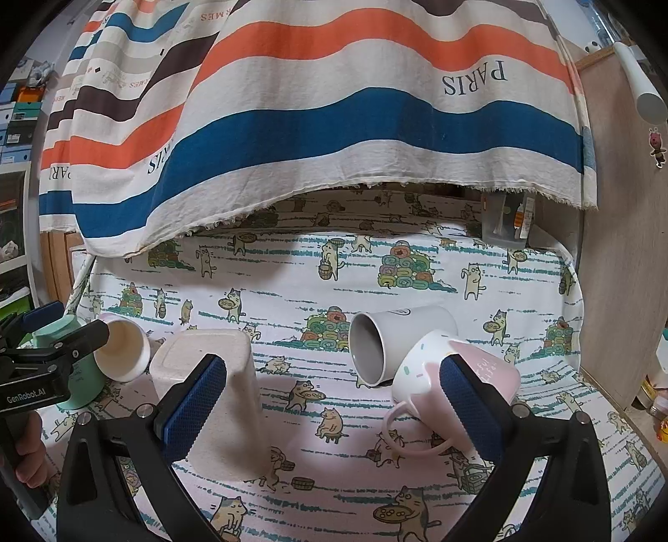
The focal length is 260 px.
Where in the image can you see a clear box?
[504,221]

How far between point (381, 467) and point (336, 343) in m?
0.202

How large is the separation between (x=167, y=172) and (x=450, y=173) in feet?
1.223

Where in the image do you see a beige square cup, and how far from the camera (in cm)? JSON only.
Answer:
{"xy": [233, 424], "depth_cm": 13.2}

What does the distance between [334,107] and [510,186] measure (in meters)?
0.230

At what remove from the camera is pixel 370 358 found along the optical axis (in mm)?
304

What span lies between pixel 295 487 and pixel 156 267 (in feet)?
1.350

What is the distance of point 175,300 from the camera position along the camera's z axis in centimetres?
38.0

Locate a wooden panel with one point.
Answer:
(618, 249)

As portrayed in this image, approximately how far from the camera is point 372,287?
33.9cm

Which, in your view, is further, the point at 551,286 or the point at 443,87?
the point at 551,286

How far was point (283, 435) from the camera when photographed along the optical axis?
19.5cm

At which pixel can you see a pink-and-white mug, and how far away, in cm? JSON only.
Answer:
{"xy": [426, 383], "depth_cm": 17.9}

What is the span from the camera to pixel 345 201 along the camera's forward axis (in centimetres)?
46.7

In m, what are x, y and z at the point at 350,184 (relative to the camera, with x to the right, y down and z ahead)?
(0.018, -0.107, 0.267)

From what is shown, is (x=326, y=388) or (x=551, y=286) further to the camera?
(x=551, y=286)

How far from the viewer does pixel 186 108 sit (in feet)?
0.732

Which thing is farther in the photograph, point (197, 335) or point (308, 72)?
point (308, 72)

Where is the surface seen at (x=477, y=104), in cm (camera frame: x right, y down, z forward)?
(20.0, -24.6, 25.1)

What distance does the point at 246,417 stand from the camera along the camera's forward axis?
13.7 cm

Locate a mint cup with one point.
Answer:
(79,375)

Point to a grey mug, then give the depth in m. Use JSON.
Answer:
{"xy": [388, 342], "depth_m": 0.236}

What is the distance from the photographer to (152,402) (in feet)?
0.665
